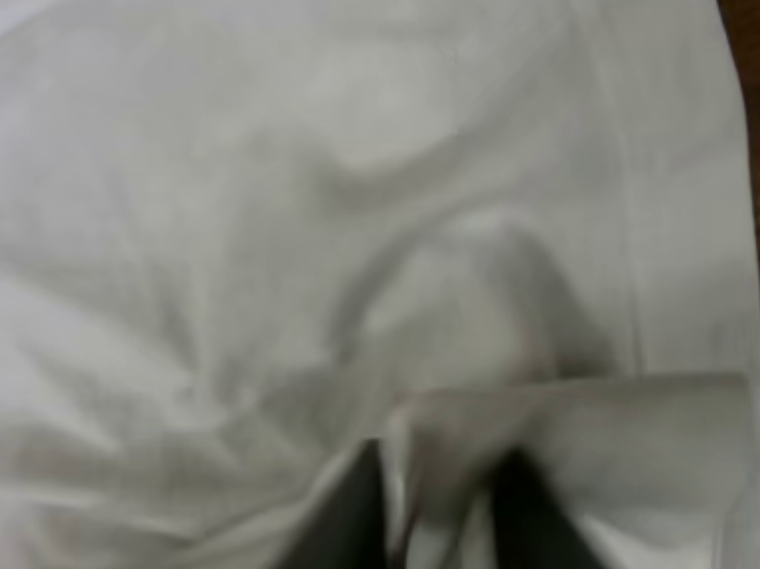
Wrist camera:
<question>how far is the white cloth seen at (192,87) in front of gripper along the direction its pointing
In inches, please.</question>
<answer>about 3.9 in</answer>
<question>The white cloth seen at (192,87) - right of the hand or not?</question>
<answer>no</answer>
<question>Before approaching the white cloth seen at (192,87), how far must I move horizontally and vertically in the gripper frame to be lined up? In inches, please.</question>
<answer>left by 2.7 in, then up by 1.4 in</answer>
